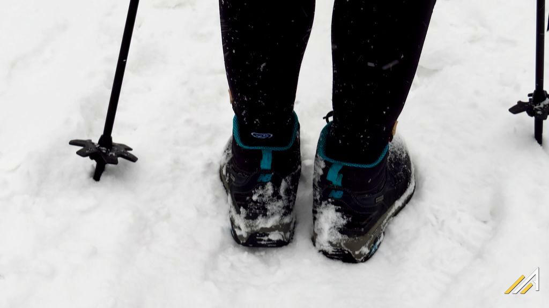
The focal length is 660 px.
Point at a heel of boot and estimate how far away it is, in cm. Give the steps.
Location: (262, 232)
Edges: (230, 231), (293, 232)
Size in pixels = sqrt((293 - 230)**2 + (232 - 231)**2) = 63 px
True size ~ 8.1 cm
Distance from the camera = focal length * true size / size in pixels = 660 * 8.1 / 63 = 84.9 cm
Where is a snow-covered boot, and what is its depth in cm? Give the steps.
Location: (358, 200)
Edges: (324, 254), (398, 138)
Size in pixels = sqrt((398 - 324)**2 + (254 - 138)**2) = 138 px
True size ~ 17.5 cm
Distance from the camera = focal length * true size / size in pixels = 660 * 17.5 / 138 = 83.7 cm
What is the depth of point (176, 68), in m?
1.13
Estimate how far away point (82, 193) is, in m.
0.88
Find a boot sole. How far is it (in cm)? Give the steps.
Location: (371, 237)
Edges: (335, 259), (414, 191)
Size in pixels = sqrt((414 - 335)**2 + (259 - 191)**2) = 104 px
True size ~ 13.4 cm
Distance from the camera = focal length * true size / size in pixels = 660 * 13.4 / 104 = 85.0 cm
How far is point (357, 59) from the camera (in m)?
0.71
